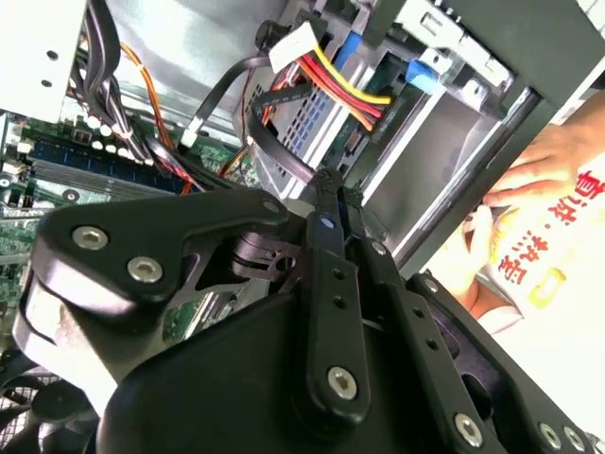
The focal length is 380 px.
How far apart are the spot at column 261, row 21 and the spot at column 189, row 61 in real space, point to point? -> Approximately 6.2 cm
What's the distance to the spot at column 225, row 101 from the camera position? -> Approximately 31.2 cm
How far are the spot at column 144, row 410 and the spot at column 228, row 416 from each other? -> Approximately 1.2 cm
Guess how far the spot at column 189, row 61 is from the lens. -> Approximately 28.4 cm
